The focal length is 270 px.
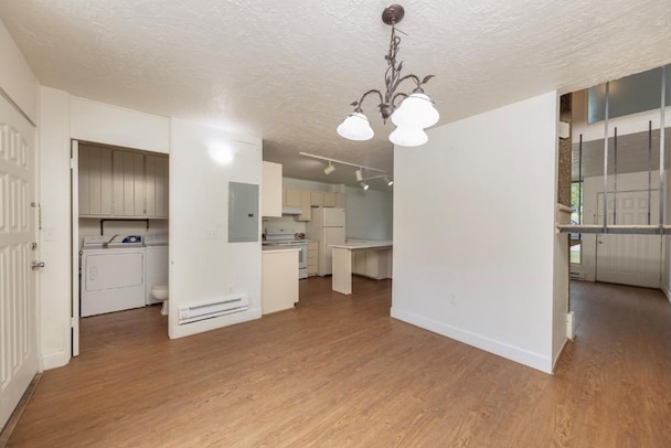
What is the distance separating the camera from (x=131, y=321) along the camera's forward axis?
3524 millimetres

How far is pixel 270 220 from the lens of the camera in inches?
249

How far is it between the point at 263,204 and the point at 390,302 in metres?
2.51

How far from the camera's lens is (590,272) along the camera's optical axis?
600cm

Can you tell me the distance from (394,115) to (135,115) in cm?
288

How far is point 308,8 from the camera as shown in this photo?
1441mm

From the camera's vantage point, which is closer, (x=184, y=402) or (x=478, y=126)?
(x=184, y=402)

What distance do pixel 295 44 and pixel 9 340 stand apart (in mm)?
2675

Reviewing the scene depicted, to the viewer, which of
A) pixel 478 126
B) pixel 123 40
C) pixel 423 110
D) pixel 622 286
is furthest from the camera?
pixel 622 286

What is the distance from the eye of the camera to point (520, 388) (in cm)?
212

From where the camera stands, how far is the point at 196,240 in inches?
127

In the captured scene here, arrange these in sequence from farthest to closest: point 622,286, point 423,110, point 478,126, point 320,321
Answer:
point 622,286, point 320,321, point 478,126, point 423,110

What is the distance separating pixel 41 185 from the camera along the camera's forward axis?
2.35 m

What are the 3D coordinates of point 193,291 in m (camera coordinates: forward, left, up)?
(3.19, 1.67, -0.80)

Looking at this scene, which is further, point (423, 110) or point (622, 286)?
point (622, 286)

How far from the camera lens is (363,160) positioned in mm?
4912

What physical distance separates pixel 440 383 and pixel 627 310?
3890mm

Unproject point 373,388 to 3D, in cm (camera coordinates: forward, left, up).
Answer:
(212, -30, -129)

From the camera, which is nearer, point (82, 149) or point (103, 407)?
point (103, 407)

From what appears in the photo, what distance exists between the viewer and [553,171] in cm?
235

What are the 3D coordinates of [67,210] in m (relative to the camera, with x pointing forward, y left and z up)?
(2.46, 2.43, 0.12)

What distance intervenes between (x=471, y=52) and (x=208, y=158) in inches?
113

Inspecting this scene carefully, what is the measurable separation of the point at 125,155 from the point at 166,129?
171 cm
